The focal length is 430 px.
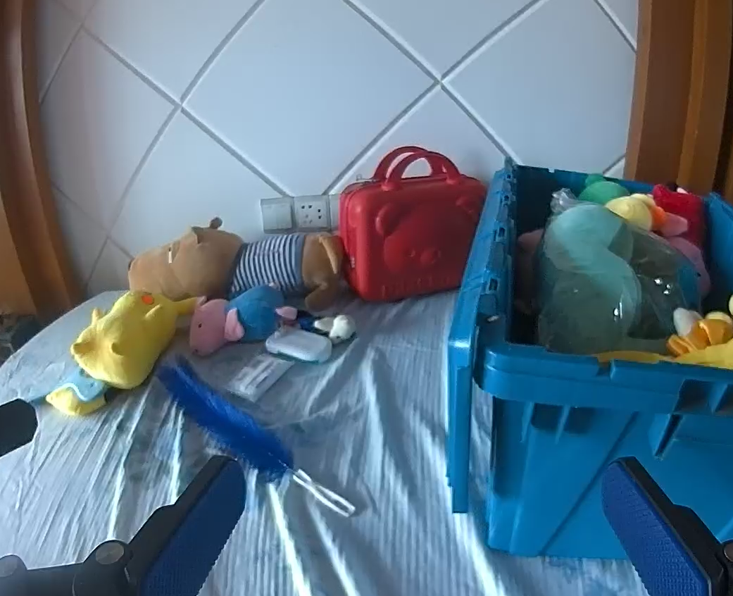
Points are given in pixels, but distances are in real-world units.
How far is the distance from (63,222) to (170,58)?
1.864 ft

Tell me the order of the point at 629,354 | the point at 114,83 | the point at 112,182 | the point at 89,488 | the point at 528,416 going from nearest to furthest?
the point at 528,416, the point at 629,354, the point at 89,488, the point at 114,83, the point at 112,182

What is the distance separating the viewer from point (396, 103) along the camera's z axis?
34.47 inches

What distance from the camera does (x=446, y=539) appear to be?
418mm

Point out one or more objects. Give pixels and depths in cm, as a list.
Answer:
- white case (301, 345): 73.4 cm
- striped shirt (237, 264): 85.3 cm
- yellow plush (124, 338): 64.6 cm
- red bear-faced case (410, 236): 79.6 cm
- blue plastic crate (646, 437): 24.3 cm
- blue feather brush (230, 416): 58.5 cm

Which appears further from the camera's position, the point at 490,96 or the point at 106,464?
the point at 490,96

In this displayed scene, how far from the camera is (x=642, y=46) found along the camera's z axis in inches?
26.37

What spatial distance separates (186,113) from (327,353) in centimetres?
66.6

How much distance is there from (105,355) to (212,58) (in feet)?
2.187

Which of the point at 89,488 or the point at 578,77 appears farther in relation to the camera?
the point at 578,77

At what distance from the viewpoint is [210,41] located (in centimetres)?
81.6

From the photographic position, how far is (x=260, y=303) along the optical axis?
0.760m

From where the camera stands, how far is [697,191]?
745mm

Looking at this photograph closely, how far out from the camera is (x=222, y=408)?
1.958 ft

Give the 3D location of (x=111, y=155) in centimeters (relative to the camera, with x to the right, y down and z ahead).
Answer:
(-67.0, -37.5, 94.4)

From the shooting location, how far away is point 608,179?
0.638m

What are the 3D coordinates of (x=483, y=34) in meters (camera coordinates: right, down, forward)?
(0.228, -0.571, 0.783)

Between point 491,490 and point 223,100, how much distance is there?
3.073 feet
